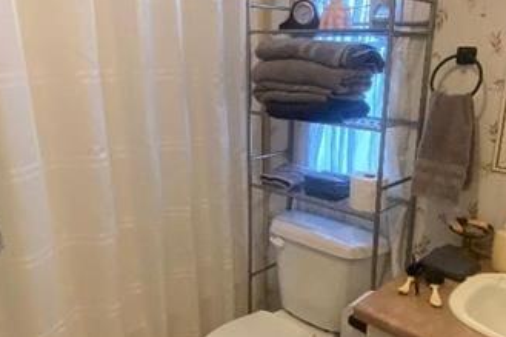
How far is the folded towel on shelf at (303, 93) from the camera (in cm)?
160.1
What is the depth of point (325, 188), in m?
1.764
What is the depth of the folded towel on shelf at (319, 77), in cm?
155.1
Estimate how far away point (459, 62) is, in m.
1.467
